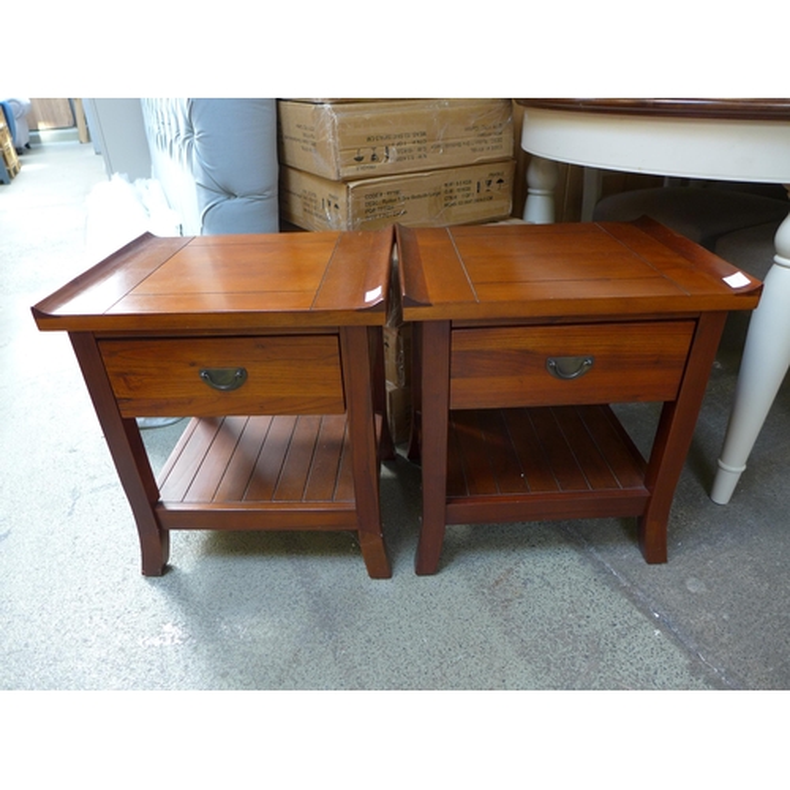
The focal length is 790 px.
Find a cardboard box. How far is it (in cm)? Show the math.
Location: (398, 198)
Edge pixels: (280, 204), (512, 191)
Size in the image = √((512 - 280)² + (204 - 191)²) = 232 px
Actual size ≈ 52.5 cm
Distance from the camera = focal length · actual size / size in the image = 790 · 52.5 / 232 = 178.8 cm
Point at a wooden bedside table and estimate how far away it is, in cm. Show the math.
Location: (558, 368)
Edge pixels: (416, 561), (691, 242)
Size in the image = √((691 - 416)² + (561 - 242)²) = 421 px
Actual size ≈ 70.2 cm
Distance from the camera = focal length · actual size / size in the image = 790 · 70.2 / 421 = 131.7 cm
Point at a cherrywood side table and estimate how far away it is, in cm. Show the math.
Location: (242, 378)
Edge pixels: (103, 261), (387, 558)
Size in the image = √((387 - 103)² + (558 - 261)²) = 411 px
Actual size ≈ 68.2 cm
Distance from the camera = focal length · actual size / size in the image = 790 · 68.2 / 411 = 131.1 cm
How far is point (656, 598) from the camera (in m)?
1.443
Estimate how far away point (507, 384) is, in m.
1.294
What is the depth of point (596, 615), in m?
1.414
